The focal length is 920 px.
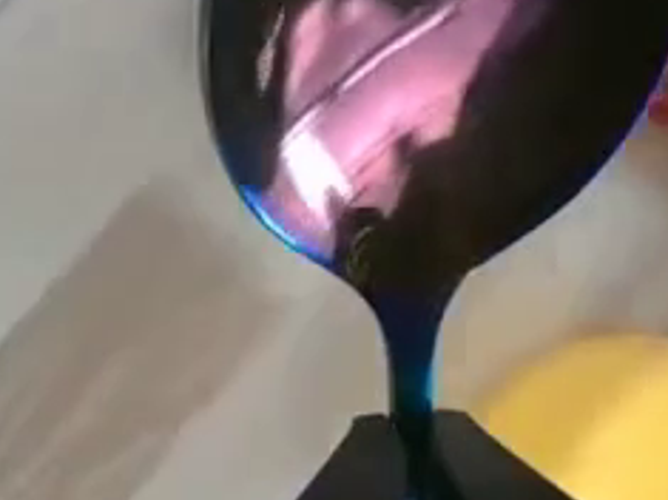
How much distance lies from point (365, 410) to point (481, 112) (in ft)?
0.44

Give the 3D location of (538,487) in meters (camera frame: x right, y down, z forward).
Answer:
(0.019, 0.022, 0.083)

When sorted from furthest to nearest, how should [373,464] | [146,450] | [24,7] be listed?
[146,450] → [24,7] → [373,464]

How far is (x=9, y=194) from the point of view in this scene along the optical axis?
0.569 feet

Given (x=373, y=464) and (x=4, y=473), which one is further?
(x=4, y=473)

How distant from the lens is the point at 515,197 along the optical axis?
0.333 feet

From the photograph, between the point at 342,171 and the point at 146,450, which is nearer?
the point at 342,171

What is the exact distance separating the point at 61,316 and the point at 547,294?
125 mm

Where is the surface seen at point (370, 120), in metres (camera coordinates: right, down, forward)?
(0.004, -0.014, 0.098)

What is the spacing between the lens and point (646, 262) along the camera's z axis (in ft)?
0.85

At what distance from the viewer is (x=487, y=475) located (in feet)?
0.28

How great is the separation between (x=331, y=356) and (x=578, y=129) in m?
0.12

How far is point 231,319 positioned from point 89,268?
3.3 centimetres

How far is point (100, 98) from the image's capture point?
0.18 metres

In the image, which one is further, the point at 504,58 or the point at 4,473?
the point at 4,473

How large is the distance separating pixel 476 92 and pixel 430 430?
36 mm

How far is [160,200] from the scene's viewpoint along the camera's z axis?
0.615ft

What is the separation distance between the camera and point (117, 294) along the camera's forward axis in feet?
0.61

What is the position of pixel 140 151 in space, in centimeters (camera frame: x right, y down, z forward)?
(-3.8, -1.9, 18.4)

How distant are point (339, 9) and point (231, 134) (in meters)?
0.02

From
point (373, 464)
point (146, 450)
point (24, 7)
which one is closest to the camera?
point (373, 464)

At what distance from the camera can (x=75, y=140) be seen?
0.18 metres

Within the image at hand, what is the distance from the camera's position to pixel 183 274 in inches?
7.60
